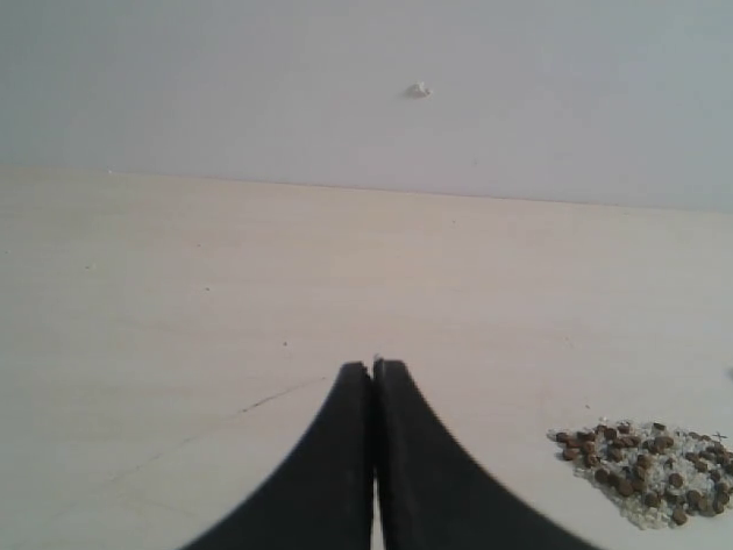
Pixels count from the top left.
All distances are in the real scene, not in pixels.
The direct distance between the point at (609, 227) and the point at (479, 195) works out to fifteen centimetres.
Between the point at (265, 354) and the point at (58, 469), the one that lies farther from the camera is the point at (265, 354).
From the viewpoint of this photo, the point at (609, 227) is sixty-eight centimetres away.
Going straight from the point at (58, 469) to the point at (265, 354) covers fifteen centimetres.
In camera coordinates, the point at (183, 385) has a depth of thirty-nine centimetres.
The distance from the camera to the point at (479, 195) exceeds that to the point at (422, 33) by twelve centimetres.
